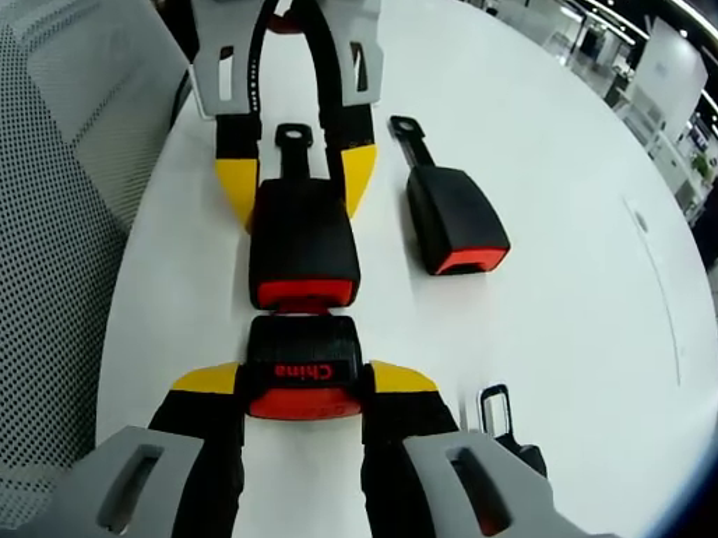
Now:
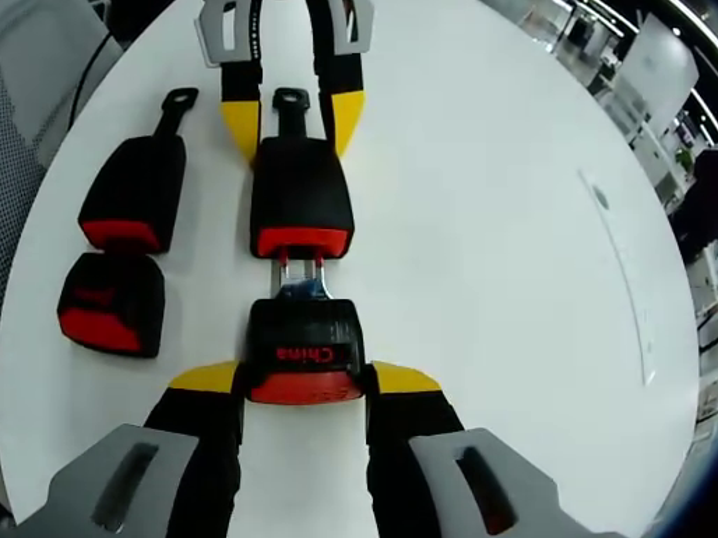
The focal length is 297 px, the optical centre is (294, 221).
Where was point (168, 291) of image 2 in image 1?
hidden
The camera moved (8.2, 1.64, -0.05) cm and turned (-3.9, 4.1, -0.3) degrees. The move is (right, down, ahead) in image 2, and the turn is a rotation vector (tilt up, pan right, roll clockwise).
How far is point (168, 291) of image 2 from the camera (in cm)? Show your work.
Match in image 1: hidden, so can't triangulate
Estimated depth ≈ 14.8 cm
